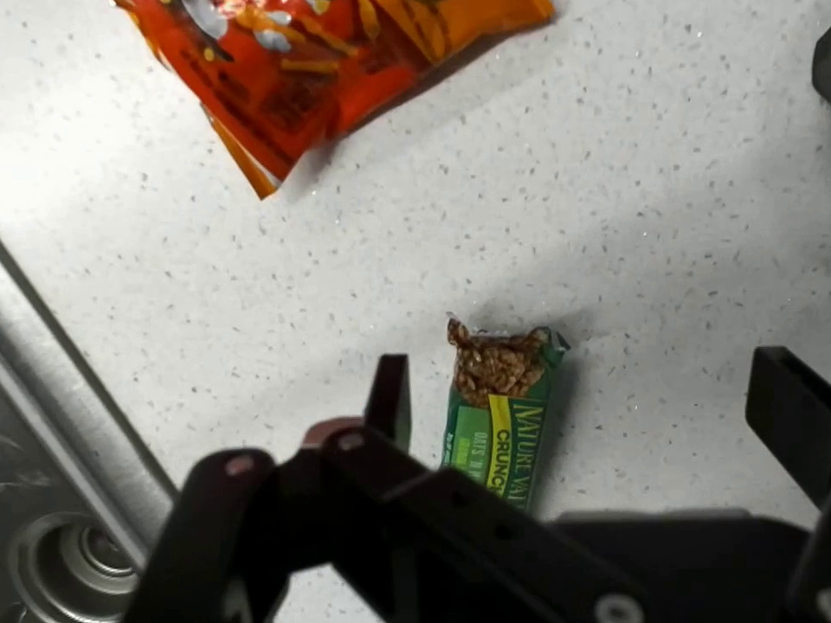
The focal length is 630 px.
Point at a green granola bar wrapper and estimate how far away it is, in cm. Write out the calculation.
Position in the image: (507, 364)
Edges: (449, 396), (543, 420)
Apparent span = √((543 − 449)² + (420 − 396)²) = 97 px
Real span ≈ 3.9 cm
Distance = focal length × real span / apparent span = 630 × 3.9 / 97 = 25.3 cm
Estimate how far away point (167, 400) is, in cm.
29.0
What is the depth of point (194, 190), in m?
0.261
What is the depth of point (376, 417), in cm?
12.6
